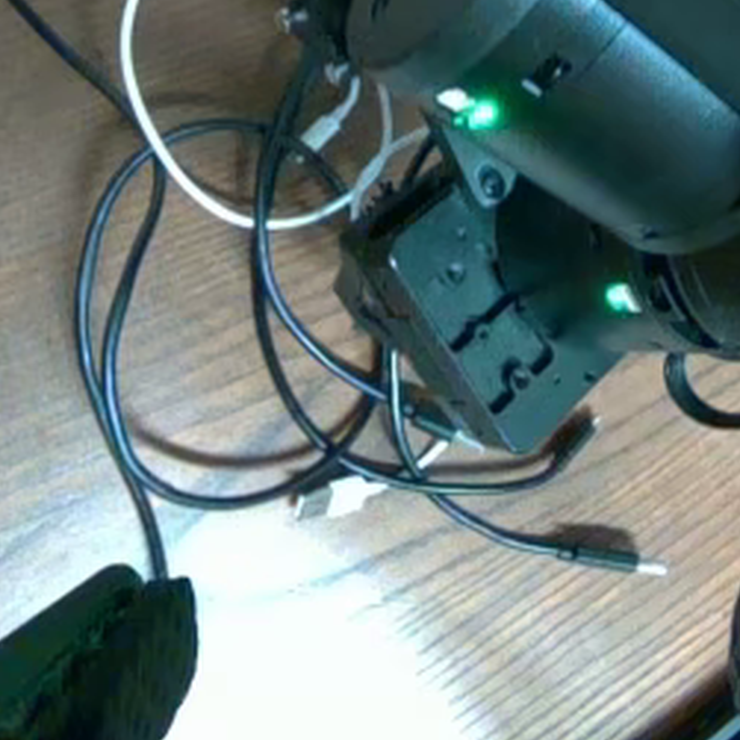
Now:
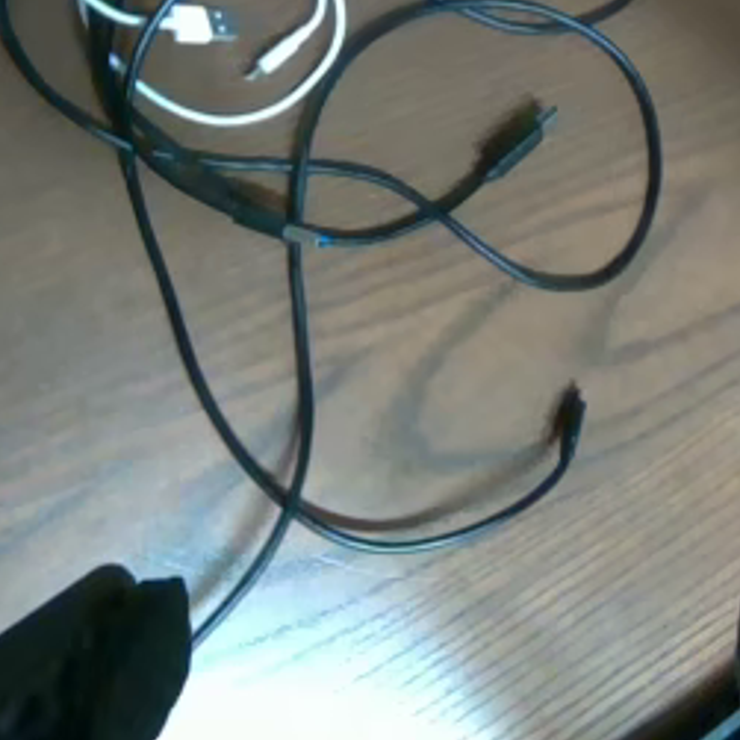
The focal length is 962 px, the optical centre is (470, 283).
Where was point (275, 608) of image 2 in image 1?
[248, 640]
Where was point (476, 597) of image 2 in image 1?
[454, 621]
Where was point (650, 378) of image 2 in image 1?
[632, 391]
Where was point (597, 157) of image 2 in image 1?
hidden
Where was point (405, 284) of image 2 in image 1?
hidden
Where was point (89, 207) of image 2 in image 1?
[46, 224]
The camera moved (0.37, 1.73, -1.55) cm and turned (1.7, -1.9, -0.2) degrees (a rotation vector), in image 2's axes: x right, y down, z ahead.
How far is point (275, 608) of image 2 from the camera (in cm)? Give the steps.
Match in image 1: (248, 640)
Lens distortion: small
Corrected for the turn = (248, 640) rotated by (-1.7, 1.9, 0.2) degrees = (278, 669)
Disparity in y = 669 - 608 = 61 px
Pixels from centre = 669 - 283 = 386 px
Depth = (focal length * move down - pixels from centre * move ahead) / disparity = (962 * 1.73 - 386 * (-1.55)) / 61 = (1664.26 - (-598.3)) / 61 = 2262.56 / 61 = 37.1 cm
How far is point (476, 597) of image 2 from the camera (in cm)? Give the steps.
Match in image 1: (454, 621)
Lens distortion: small
Corrected for the turn = (454, 621) rotated by (-1.7, 1.9, 0.2) degrees = (485, 653)
Disparity in y = 653 - 597 = 56 px
Pixels from centre = 653 - 283 = 370 px
Depth = (focal length * move down - pixels from centre * move ahead) / disparity = (962 * 1.73 - 370 * (-1.55)) / 56 = (1664.26 - (-573.5)) / 56 = 2237.76 / 56 = 40.0 cm
